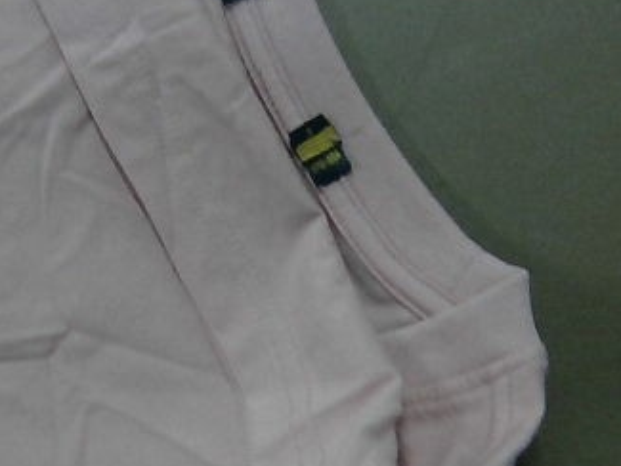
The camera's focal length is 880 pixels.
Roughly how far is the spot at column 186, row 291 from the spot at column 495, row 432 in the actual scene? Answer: Best guess: 9.2 centimeters.
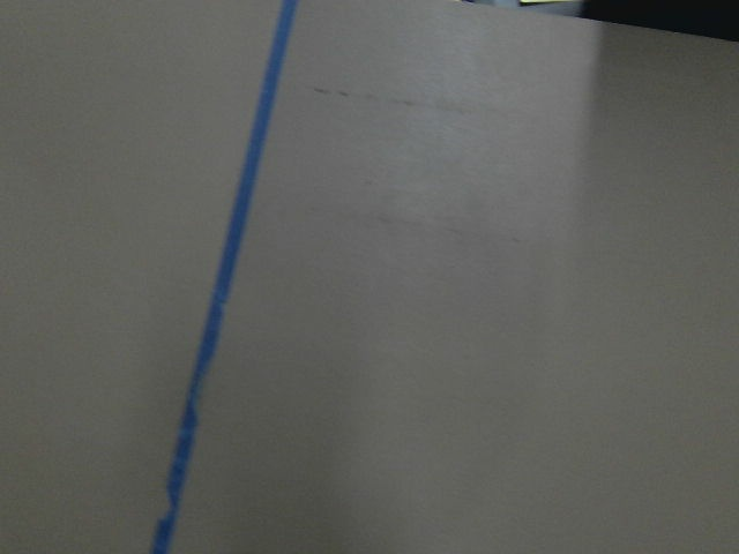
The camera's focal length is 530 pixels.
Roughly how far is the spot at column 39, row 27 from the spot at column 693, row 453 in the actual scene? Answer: Best guess: 49.2 centimeters.
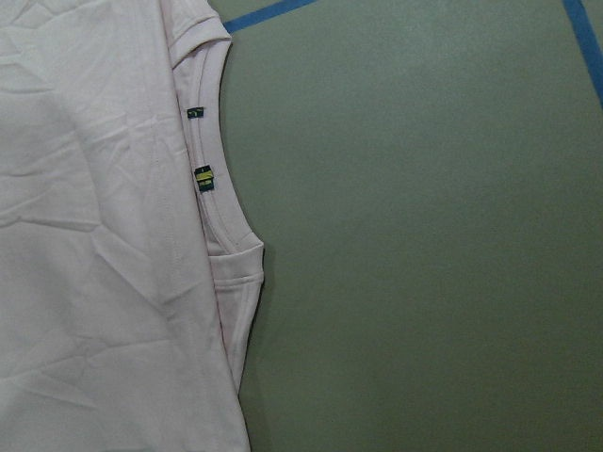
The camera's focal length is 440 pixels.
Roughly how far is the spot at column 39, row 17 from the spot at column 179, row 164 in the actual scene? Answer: Best guess: 19.8 centimeters.
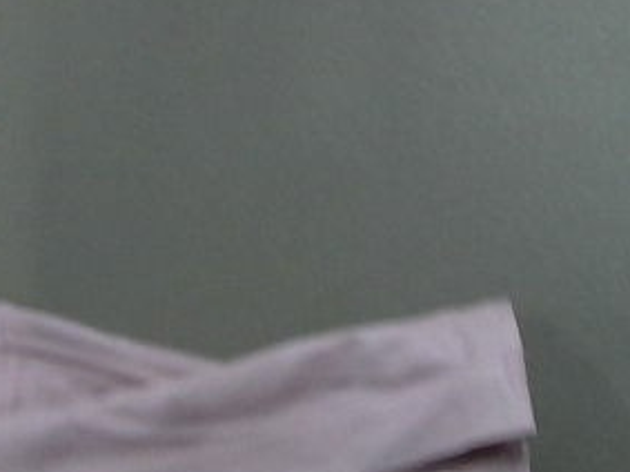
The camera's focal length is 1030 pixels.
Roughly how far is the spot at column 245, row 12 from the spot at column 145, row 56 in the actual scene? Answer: Best guess: 3.3 centimeters.
